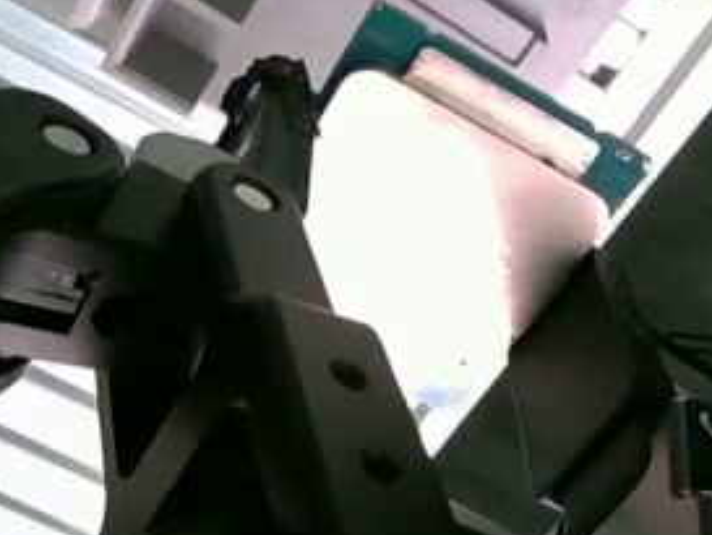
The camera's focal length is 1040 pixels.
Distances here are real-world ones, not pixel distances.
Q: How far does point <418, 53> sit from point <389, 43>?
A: 0.004 metres.
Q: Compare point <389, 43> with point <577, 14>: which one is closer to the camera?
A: Point <389, 43>.
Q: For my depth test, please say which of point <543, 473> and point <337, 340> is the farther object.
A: Point <543, 473>.
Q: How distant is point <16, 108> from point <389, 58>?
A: 0.051 metres.
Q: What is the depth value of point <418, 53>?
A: 0.136 metres.
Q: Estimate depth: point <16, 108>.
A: 0.108 metres.
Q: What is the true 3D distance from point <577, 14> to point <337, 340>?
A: 0.287 metres.
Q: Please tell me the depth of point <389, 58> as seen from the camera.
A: 0.137 metres.
